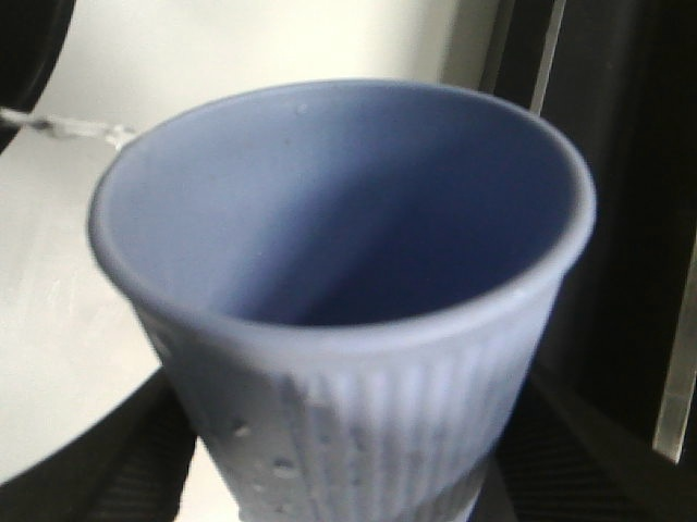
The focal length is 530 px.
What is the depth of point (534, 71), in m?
0.276
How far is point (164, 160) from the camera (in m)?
0.105
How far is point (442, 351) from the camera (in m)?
0.066
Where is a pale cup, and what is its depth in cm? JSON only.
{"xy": [349, 295], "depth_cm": 15.2}
